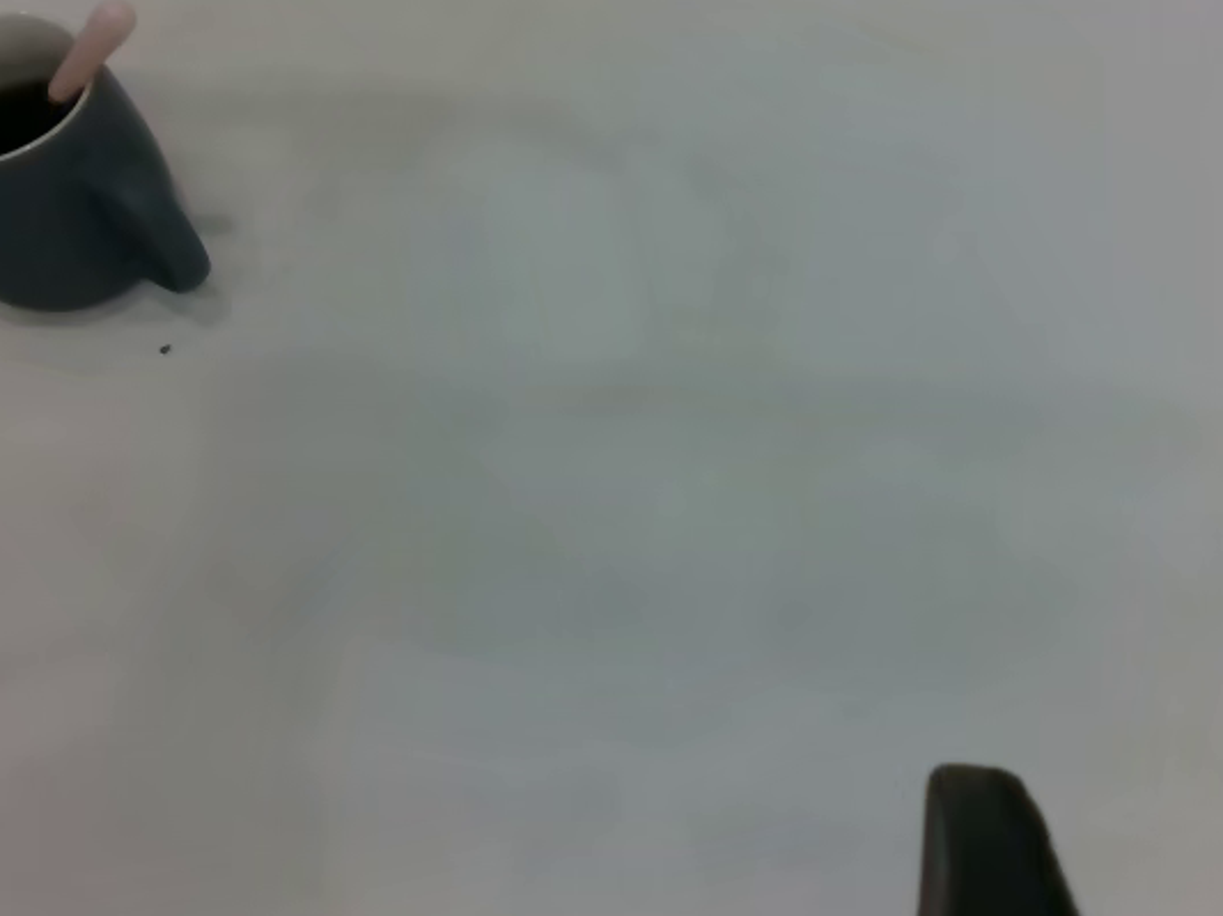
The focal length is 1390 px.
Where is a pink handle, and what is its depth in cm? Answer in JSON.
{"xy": [108, 26], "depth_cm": 52.0}
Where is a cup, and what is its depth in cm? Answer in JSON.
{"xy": [53, 226], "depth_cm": 52.8}
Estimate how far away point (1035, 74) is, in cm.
63.3
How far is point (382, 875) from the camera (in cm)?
45.8
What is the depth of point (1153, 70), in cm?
63.6
